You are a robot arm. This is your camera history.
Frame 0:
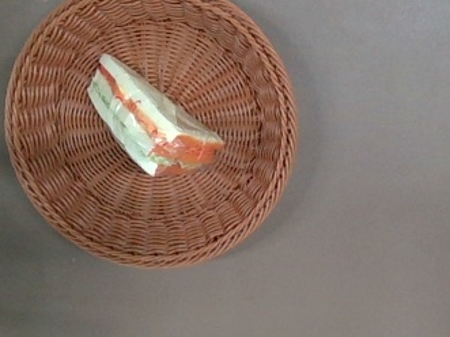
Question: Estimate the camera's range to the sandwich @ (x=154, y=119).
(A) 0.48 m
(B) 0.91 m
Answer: (A) 0.48 m

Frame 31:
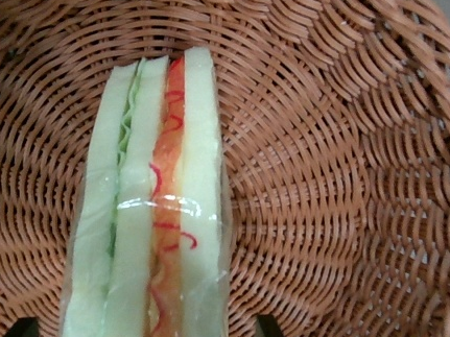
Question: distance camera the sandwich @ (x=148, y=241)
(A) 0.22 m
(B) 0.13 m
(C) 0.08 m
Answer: (B) 0.13 m

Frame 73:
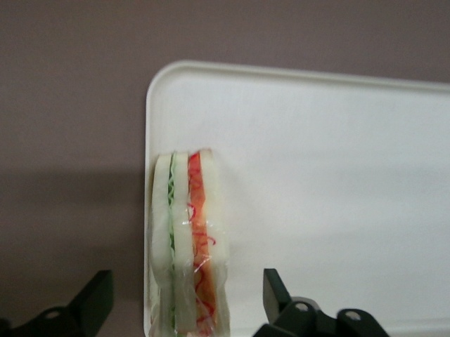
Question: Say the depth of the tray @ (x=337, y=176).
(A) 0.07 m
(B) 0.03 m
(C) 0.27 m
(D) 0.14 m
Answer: (C) 0.27 m

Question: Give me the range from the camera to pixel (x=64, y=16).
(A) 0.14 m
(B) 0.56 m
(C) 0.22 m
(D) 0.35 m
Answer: (C) 0.22 m

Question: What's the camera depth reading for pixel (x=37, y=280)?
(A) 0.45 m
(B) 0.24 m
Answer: (B) 0.24 m

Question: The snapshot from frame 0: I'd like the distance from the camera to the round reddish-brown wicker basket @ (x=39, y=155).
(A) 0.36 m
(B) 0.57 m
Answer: (B) 0.57 m

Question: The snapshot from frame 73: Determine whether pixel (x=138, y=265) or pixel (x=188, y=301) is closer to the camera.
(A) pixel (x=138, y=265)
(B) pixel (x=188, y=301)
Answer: (B) pixel (x=188, y=301)

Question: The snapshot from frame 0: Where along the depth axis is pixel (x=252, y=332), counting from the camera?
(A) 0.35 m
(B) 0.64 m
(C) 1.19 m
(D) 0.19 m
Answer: (B) 0.64 m

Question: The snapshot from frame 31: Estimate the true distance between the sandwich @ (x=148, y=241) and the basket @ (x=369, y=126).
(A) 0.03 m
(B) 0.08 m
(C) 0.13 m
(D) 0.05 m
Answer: (C) 0.13 m

